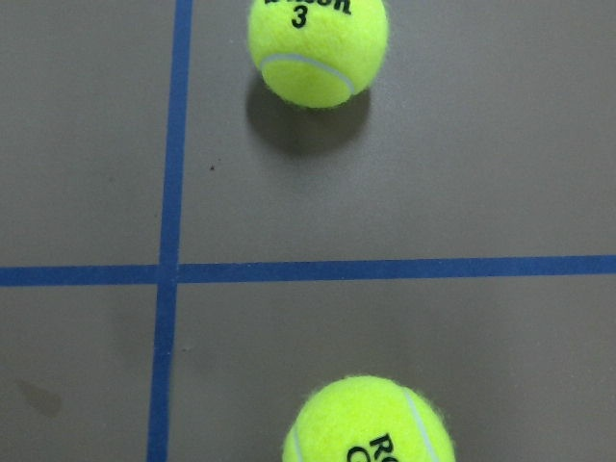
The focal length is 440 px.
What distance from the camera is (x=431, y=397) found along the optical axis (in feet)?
0.727

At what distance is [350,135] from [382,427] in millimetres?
152

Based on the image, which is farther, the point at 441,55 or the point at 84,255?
the point at 441,55

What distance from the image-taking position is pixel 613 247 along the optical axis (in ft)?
0.783

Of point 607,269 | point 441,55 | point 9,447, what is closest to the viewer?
point 9,447

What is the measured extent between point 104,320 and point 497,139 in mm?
233

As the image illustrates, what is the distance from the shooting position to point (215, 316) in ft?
0.746

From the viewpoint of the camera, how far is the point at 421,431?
166 millimetres

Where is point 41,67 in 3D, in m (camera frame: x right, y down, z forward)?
(-0.152, -0.093, 0.253)

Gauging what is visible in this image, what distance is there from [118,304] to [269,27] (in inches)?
6.08

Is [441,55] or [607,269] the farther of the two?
[441,55]

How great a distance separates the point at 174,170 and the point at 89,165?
0.046 meters

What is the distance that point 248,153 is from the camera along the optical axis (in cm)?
24.5

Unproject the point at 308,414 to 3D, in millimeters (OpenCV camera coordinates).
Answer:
(0, 74, 177)

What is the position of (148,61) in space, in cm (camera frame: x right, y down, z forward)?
(-9.2, -9.7, 25.5)

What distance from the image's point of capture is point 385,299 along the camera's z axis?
0.231 m

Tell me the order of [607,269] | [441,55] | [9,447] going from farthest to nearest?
[441,55], [607,269], [9,447]

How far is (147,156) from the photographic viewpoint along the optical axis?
24.4 centimetres

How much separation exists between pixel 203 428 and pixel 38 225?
136mm

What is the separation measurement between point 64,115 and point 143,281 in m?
0.105

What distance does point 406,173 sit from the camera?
0.802 feet

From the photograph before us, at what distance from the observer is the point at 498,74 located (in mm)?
257
